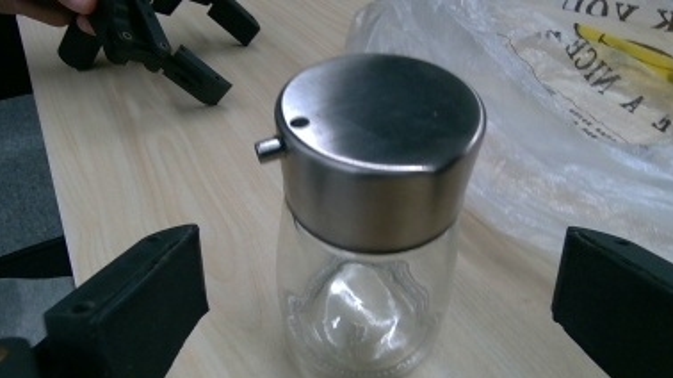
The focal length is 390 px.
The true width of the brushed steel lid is 46 millimetres.
